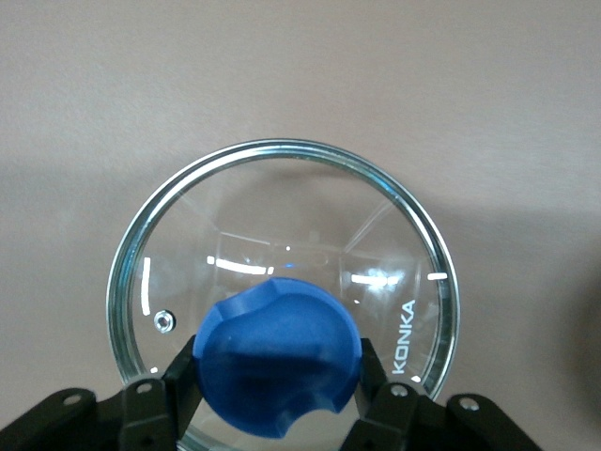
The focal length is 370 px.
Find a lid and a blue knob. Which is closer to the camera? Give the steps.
Lid: pixel (257, 211), depth: about 24.7 cm
Blue knob: pixel (276, 352), depth: about 12.7 cm
Comparison: 12.7 < 24.7
Answer: blue knob
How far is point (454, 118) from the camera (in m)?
0.24
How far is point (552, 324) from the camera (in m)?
0.26
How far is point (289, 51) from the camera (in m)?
0.24
